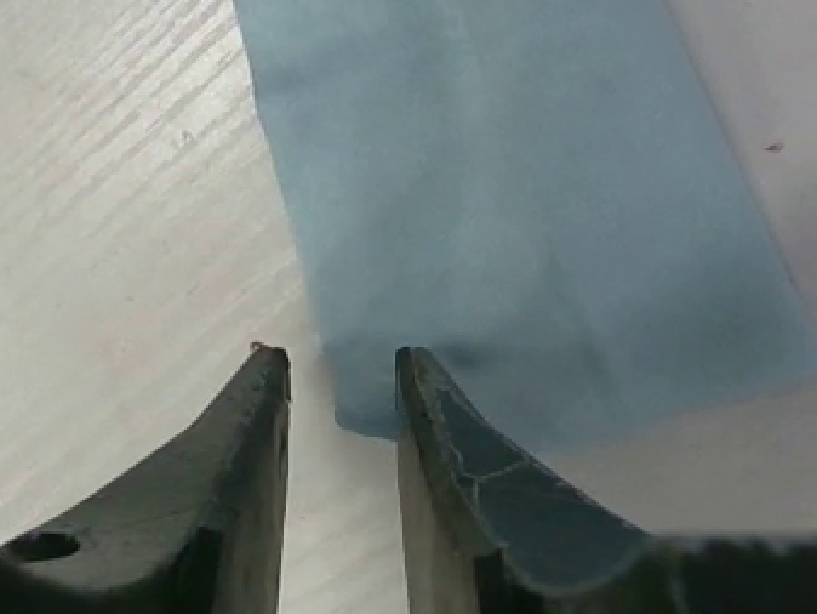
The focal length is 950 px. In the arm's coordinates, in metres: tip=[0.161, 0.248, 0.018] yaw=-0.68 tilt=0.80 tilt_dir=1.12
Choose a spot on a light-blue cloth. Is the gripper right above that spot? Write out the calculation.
Light-blue cloth: pixel (517, 195)
Going straight down, the gripper lands at: (356, 350)
Offset right in the picture: about 0.026 m
Offset up in the picture: about 0.027 m
Picture right, in the arm's axes = (cos(yaw), sin(yaw)) = (cos(-0.68), sin(-0.68)) = (0.778, -0.629)
Picture up, in the arm's axes = (-sin(yaw), cos(yaw)) = (0.629, 0.778)
Move = offset right * picture right + offset up * picture up = 0.026 * (0.778, -0.629) + 0.027 * (0.629, 0.778) = (0.037, 0.005) m
New position = tip + move = (0.161, 0.248) + (0.037, 0.005) = (0.198, 0.253) m
Distance to move = sqrt(0.037^2 + 0.005^2) = 0.037 m
Lined up (within 0.02 m)? 0.037 >= 0.02, so no
